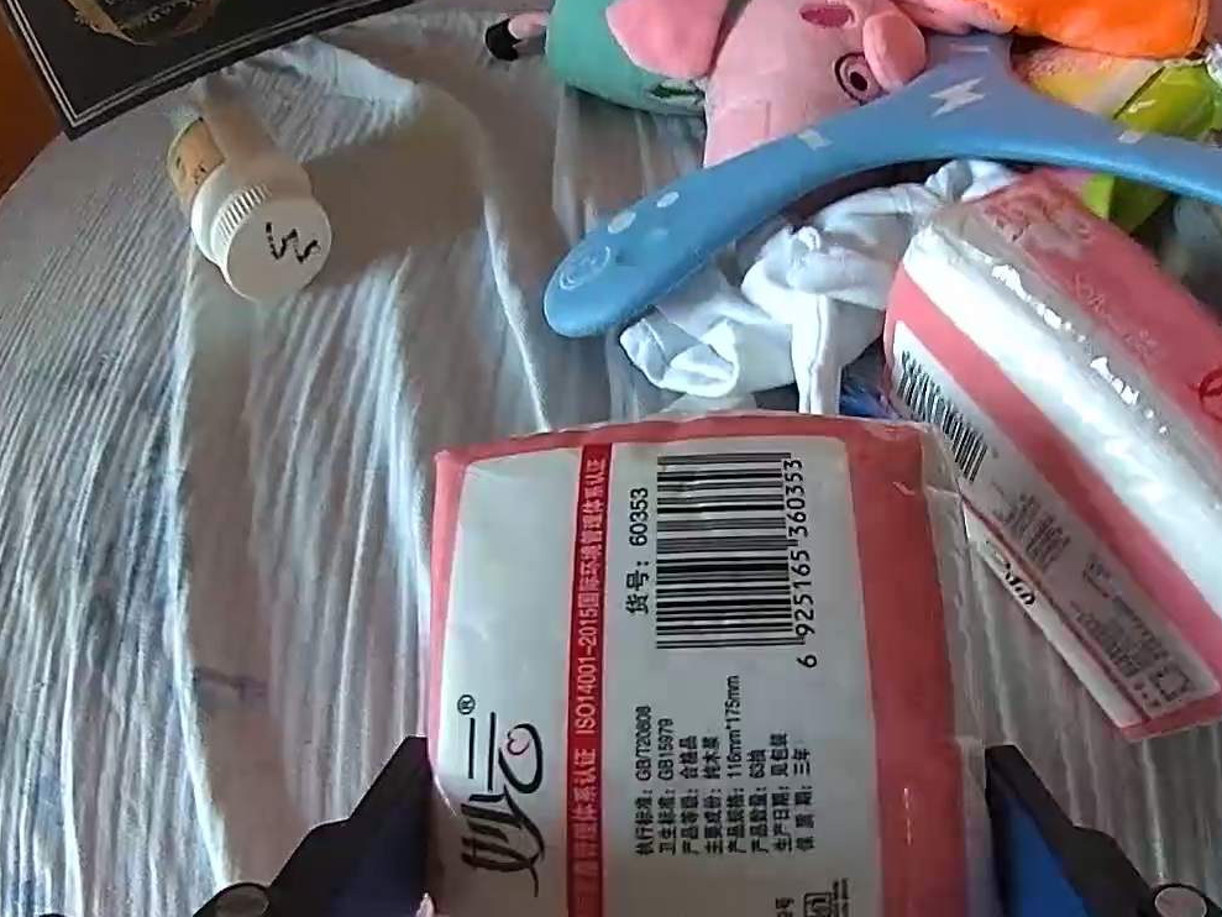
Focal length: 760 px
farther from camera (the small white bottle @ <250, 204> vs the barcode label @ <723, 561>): small white bottle
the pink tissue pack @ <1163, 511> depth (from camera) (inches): 4
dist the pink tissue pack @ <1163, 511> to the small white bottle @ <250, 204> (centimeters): 27
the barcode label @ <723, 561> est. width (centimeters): 2
